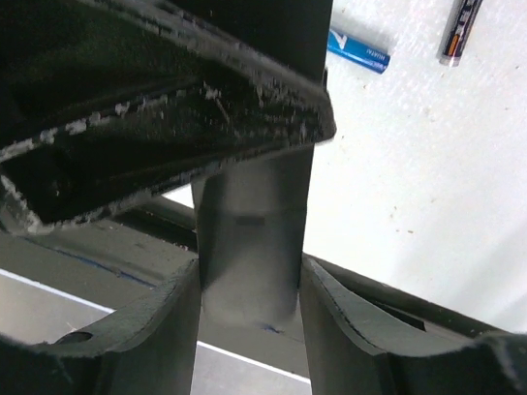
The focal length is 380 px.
- the blue battery lateral offset: Right: 48 mm.
- the blue battery distance to camera: 196 mm.
